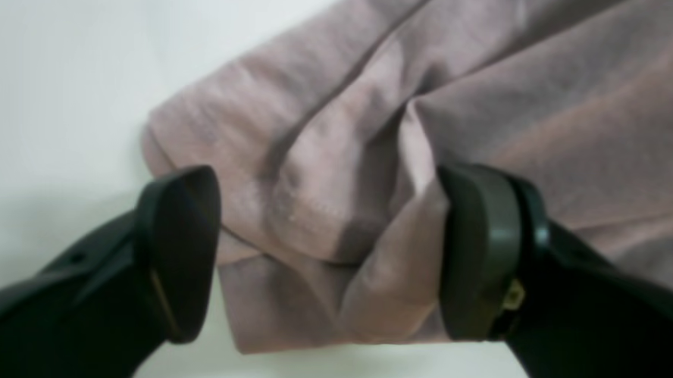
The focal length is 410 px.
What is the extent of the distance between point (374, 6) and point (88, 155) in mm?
156

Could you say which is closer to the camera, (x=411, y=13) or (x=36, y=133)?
(x=411, y=13)

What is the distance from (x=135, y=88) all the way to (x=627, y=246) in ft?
0.612

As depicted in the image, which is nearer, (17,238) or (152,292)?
(152,292)

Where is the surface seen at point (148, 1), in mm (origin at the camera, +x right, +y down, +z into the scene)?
(-72, -71, 162)

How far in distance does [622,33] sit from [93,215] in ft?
0.752

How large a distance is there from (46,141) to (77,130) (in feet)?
0.084

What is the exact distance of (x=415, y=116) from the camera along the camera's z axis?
11.4cm

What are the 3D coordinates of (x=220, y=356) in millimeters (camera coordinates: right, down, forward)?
(-58, 85, 202)

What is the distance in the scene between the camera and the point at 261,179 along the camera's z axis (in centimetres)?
14.1

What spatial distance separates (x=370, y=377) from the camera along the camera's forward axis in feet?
0.552

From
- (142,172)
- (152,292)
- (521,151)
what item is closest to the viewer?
(152,292)

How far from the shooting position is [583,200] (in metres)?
0.107

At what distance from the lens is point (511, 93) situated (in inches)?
4.18

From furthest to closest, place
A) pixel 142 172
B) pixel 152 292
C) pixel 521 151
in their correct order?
pixel 142 172, pixel 521 151, pixel 152 292

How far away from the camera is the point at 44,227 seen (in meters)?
0.231

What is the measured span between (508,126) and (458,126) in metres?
0.013

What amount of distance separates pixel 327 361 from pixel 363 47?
0.128 m

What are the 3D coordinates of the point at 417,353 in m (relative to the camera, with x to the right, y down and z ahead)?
(0.032, 0.064, 0.156)

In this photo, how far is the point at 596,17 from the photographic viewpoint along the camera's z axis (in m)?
0.100

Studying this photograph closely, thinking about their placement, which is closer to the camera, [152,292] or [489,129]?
[152,292]

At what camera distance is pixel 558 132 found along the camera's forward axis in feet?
0.346

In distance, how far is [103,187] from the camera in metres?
0.203
